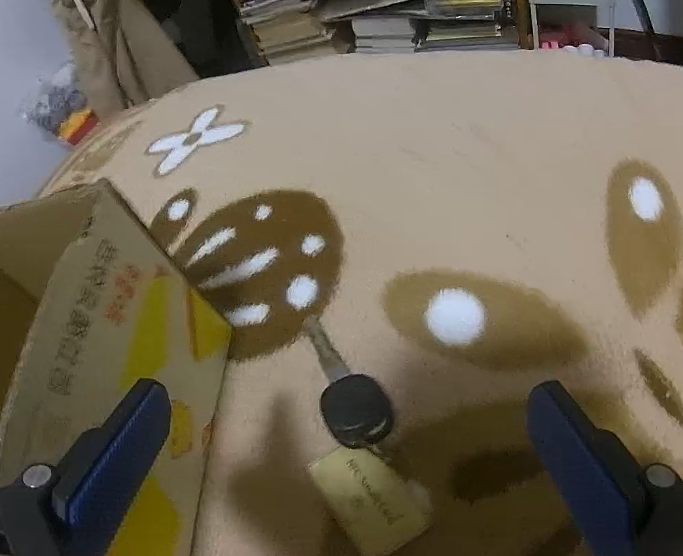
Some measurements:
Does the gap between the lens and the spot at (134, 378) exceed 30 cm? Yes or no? no
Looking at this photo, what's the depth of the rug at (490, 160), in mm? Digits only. 234
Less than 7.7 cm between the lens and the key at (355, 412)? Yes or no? no
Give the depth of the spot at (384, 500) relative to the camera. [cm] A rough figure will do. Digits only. 15
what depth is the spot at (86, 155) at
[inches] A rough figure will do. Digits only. 18
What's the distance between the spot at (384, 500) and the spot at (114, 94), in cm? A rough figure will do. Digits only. 116
